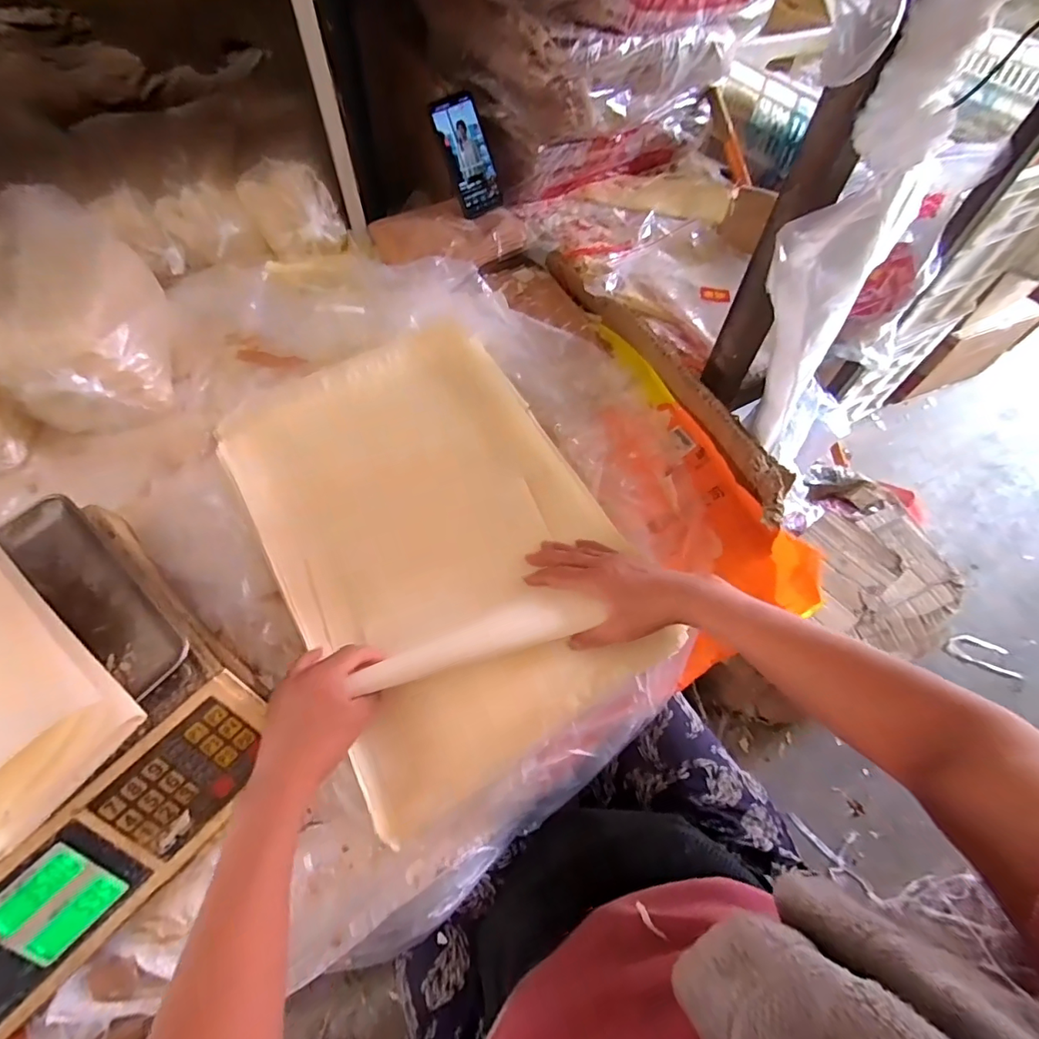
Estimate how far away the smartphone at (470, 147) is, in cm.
77.1
